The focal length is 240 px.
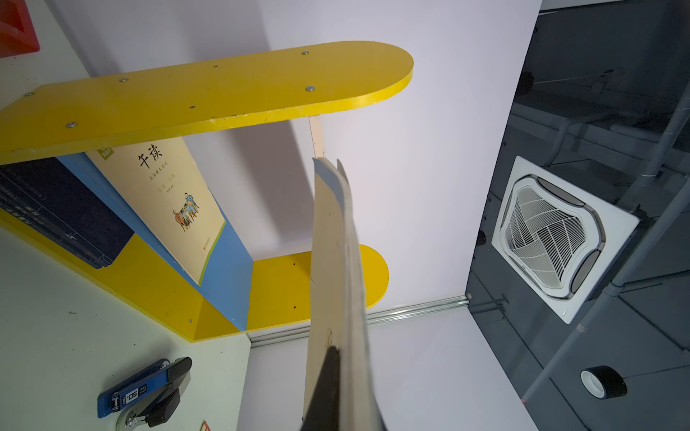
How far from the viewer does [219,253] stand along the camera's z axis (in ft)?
1.785

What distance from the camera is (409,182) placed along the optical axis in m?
0.708

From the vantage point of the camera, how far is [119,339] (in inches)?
17.27

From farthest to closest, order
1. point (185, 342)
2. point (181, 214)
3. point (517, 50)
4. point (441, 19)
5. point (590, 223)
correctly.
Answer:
point (590, 223) > point (185, 342) > point (517, 50) > point (441, 19) > point (181, 214)

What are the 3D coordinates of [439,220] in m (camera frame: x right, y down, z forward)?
(0.326, 0.000, 0.800)

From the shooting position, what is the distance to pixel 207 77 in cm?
32.9

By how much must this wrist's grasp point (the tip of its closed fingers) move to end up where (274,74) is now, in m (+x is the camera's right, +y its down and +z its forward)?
(-0.087, -0.229, 0.220)

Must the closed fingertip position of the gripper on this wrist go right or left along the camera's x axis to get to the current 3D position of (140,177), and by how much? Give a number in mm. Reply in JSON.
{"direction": "left", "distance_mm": 289}

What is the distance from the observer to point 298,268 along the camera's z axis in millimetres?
719

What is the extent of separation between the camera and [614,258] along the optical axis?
1.366 m

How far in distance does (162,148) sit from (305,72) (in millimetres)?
265

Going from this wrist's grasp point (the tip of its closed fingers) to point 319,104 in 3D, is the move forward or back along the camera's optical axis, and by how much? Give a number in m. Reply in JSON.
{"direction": "forward", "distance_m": 0.157}

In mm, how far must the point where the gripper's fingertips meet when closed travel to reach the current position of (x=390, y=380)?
920

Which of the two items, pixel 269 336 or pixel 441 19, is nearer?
pixel 441 19

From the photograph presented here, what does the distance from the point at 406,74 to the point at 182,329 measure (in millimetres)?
693

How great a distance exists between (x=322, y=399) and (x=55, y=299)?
0.504 metres

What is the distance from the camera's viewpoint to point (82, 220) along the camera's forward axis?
1.205 feet

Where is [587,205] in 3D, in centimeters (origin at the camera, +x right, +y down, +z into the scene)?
(145.4, -8.3, 142.3)

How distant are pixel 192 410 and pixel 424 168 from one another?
2.783 ft

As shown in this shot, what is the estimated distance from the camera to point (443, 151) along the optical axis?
2.198 feet

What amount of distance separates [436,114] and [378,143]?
0.524ft

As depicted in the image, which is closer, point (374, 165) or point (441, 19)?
point (441, 19)

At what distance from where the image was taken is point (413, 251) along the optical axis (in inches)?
33.87

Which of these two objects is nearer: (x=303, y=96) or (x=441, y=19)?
(x=303, y=96)

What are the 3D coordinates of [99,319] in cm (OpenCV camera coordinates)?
(-41.1, 15.8, 40.8)

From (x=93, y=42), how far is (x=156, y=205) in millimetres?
361

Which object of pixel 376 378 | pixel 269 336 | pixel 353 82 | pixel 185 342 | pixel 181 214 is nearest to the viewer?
pixel 353 82
